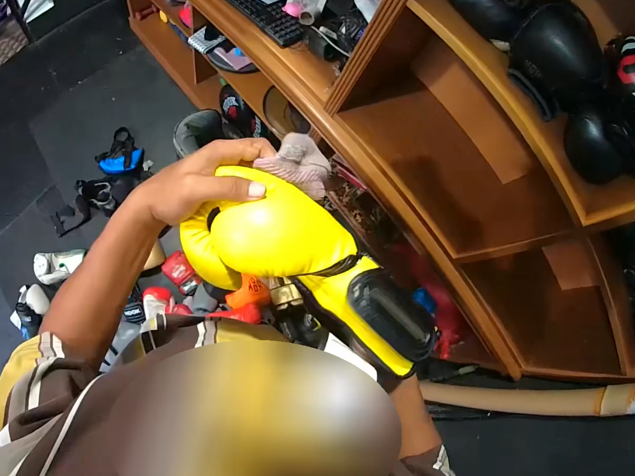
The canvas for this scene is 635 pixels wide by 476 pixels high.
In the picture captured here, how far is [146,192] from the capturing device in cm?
25.9

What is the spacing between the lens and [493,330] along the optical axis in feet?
2.670

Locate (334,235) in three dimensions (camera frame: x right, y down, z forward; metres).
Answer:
(0.016, -0.002, 0.290)

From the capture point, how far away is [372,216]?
110.6cm

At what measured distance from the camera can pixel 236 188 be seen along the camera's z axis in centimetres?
25.0

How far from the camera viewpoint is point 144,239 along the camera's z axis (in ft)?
0.915

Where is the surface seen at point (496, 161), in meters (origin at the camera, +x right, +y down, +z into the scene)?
(0.560, -0.219, 0.869)

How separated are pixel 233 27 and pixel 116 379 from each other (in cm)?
91.4

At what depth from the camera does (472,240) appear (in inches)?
31.55

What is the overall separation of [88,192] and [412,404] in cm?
151.3

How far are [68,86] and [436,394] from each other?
240.1cm

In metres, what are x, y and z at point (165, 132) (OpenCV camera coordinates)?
(-0.752, -0.519, 1.414)

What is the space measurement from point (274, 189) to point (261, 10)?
74.7 centimetres

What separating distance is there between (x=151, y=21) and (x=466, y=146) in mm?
1781

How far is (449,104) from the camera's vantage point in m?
0.875

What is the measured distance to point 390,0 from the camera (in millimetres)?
404

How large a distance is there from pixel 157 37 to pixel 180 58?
0.250m

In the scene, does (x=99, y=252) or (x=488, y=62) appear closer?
(x=99, y=252)

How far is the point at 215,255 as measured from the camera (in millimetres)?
274
